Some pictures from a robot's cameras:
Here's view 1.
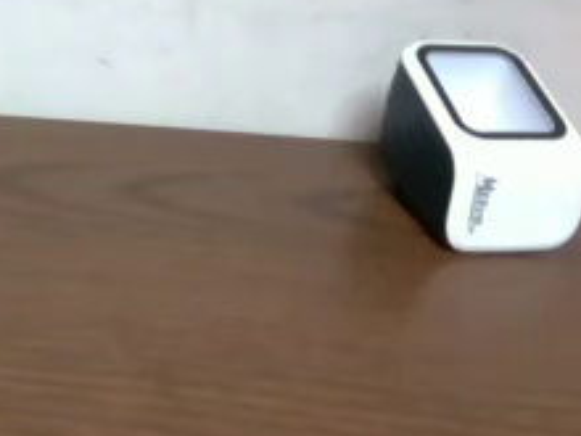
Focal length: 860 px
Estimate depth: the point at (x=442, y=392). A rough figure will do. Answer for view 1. 41 centimeters
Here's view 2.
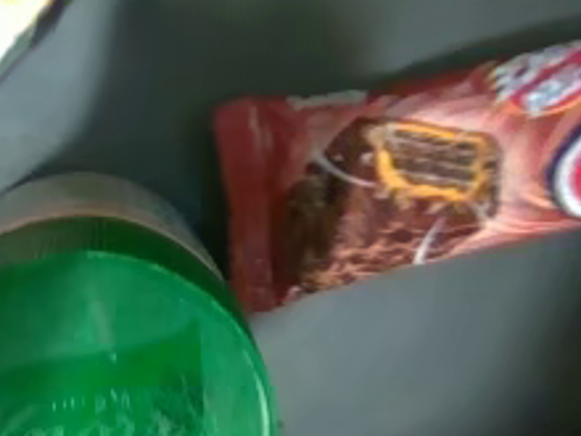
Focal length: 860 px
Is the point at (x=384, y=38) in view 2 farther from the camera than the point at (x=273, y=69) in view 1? No
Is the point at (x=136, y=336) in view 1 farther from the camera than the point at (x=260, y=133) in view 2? Yes
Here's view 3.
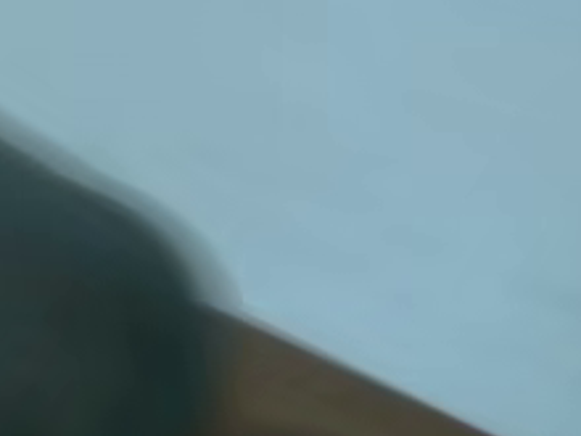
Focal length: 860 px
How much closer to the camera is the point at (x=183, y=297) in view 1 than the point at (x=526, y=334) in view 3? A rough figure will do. 20 centimeters
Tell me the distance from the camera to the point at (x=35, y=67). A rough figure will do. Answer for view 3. 65 centimeters
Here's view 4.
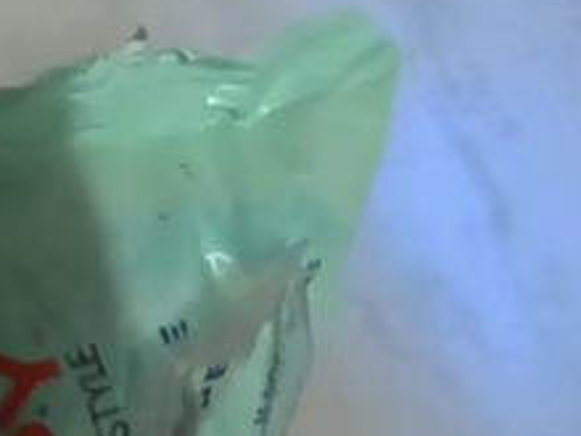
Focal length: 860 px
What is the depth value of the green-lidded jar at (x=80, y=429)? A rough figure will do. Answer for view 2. 14 centimeters
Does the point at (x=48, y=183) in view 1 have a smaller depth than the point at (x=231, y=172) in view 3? Yes
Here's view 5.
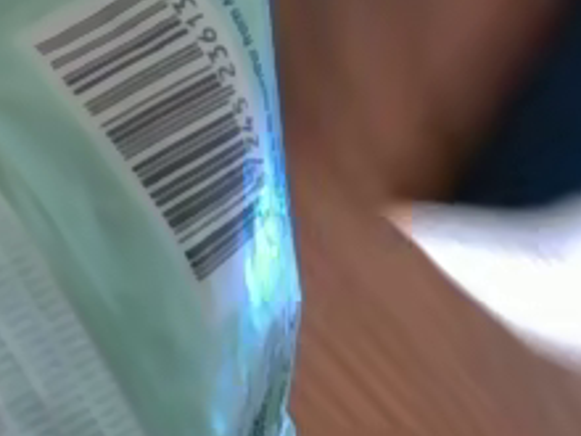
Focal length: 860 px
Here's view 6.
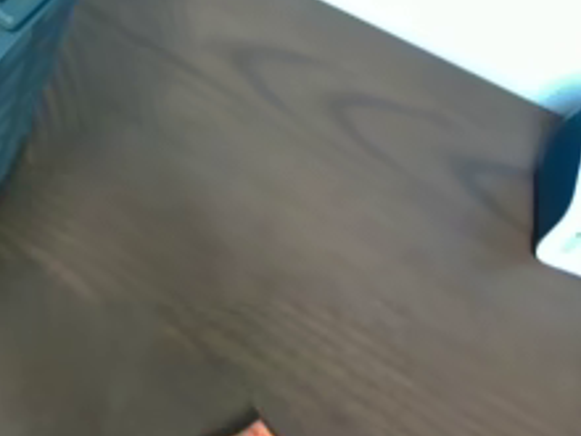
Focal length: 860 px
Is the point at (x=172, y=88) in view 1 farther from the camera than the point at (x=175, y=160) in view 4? Yes
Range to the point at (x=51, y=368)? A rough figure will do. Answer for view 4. 8 centimeters
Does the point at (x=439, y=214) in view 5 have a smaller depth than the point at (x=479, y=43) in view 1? Yes
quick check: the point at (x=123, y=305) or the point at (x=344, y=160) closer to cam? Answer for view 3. The point at (x=123, y=305)
